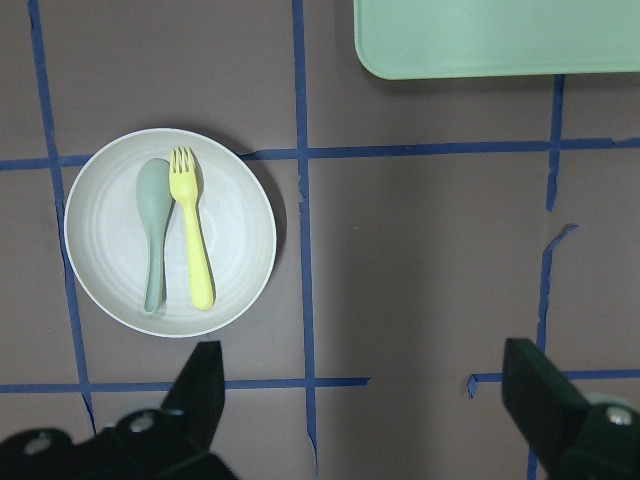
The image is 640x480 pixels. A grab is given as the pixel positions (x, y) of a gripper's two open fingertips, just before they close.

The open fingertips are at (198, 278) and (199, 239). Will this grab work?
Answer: No

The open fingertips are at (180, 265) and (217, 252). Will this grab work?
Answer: Yes

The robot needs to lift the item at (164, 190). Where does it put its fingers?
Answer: [[134, 223], [211, 222]]

